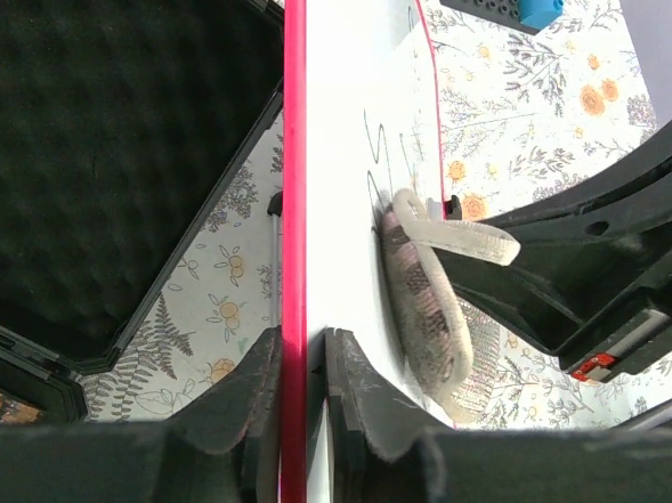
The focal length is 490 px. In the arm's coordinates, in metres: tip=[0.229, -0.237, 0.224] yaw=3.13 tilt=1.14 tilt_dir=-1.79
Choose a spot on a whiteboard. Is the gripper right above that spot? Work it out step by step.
Whiteboard: at (346, 171)
Where the gripper would land: (191, 367)
Offset right in the picture ≈ 0.015 m
Offset up in the picture ≈ 0.061 m
Picture right, in the arm's axes = (cos(yaw), sin(yaw)) = (cos(3.13), sin(3.13)) = (-1.000, 0.012)
Picture up, in the arm's axes = (-sin(yaw), cos(yaw)) = (-0.012, -1.000)
Move = offset right × picture right + offset up × picture up = 0.015 × (-1.000, 0.012) + 0.061 × (-0.012, -1.000) = (-0.016, -0.061) m
New position = tip + move = (0.229, -0.237) + (-0.016, -0.061) = (0.213, -0.298) m
Distance to move = √((-0.016)² + (-0.061)²) = 0.063 m
Lined up (within 0.02 m)? 0.063 ≥ 0.02, so no
